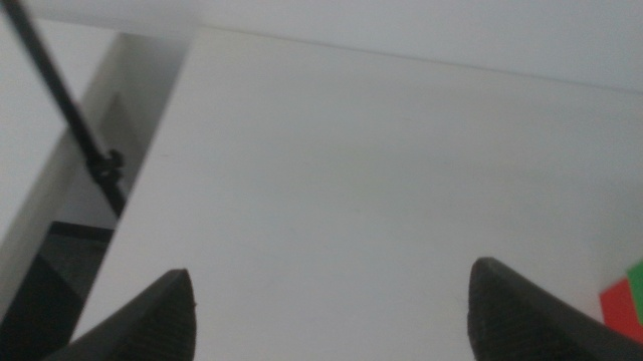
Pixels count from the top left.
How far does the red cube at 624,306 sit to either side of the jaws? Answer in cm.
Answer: Right 27.1 centimeters.
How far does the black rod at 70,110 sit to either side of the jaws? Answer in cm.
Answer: Left 25.0 centimeters.
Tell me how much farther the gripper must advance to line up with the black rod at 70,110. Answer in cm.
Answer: Approximately 34.8 centimeters.
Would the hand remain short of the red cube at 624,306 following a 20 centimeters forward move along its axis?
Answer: Yes.
